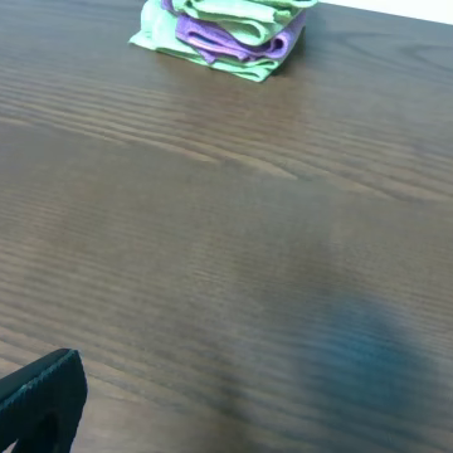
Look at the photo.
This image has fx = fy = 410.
Query: How much farther forward along the tool axis is the cloth @ <155, 38> than the fingertips?
Result: 0.380 m
Query: need to line up on the cloth @ <155, 38>, how much each way
Result: 0.115 m to the left, 0.063 m up
